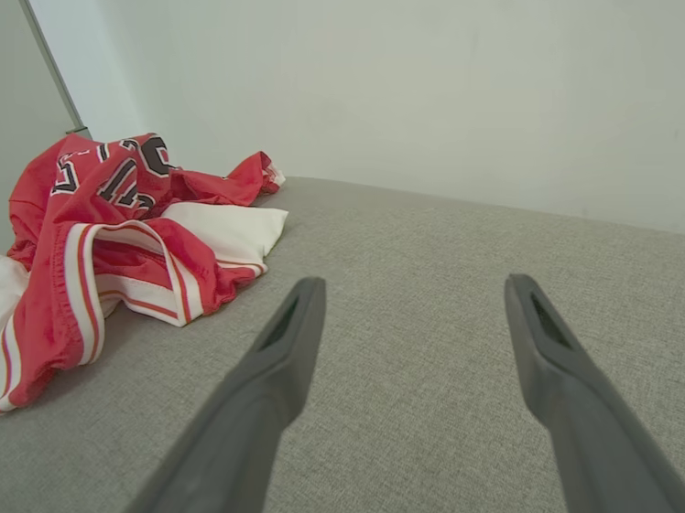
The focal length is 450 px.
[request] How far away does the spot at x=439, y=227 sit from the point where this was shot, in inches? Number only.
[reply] 14.3
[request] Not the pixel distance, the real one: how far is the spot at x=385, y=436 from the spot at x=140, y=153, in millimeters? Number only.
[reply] 335
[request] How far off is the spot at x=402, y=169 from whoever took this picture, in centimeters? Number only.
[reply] 69.6
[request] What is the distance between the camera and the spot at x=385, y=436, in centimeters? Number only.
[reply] 20.0
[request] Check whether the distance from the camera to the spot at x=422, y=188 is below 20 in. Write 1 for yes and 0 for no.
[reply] 0
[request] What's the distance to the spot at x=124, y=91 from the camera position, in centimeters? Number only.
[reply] 111.8
